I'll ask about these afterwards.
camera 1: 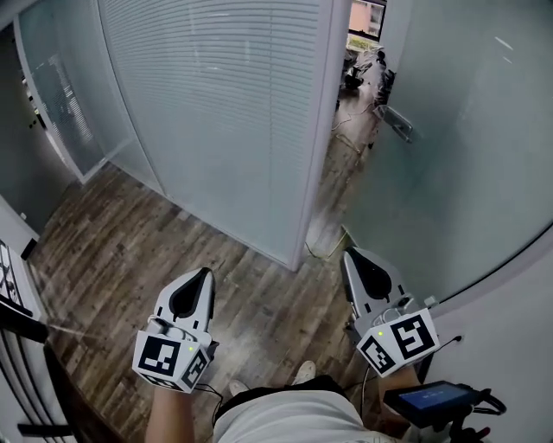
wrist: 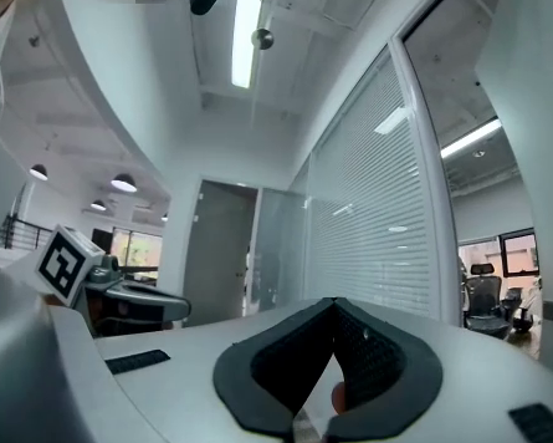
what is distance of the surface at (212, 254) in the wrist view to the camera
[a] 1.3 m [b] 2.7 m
b
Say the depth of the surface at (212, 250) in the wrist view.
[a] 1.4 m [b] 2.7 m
b
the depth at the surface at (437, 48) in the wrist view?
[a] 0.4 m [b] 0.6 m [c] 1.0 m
c
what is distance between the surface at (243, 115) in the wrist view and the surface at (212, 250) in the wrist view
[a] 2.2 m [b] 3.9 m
a
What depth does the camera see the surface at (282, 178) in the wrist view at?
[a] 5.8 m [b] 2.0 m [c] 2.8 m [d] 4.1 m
c
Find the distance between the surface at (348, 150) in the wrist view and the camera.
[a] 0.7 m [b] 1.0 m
b
